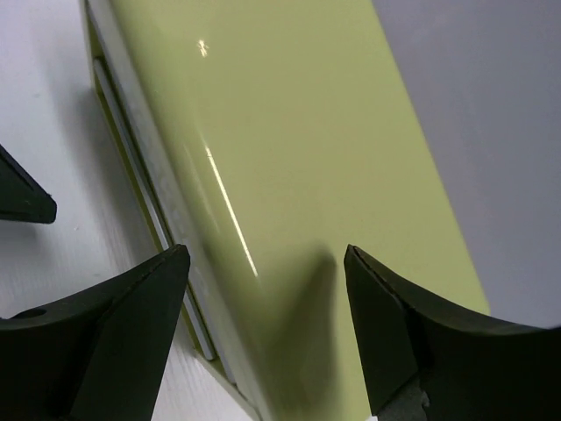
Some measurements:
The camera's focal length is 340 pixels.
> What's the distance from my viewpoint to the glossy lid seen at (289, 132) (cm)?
~16.1 cm.
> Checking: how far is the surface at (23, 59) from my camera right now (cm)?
~30.1 cm.
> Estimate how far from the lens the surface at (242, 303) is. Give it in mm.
~144 mm.
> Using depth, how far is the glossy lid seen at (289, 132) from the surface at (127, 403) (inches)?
~4.8 in.
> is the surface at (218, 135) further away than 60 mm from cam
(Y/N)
Y.
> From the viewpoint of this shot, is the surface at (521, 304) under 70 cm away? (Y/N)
Y.
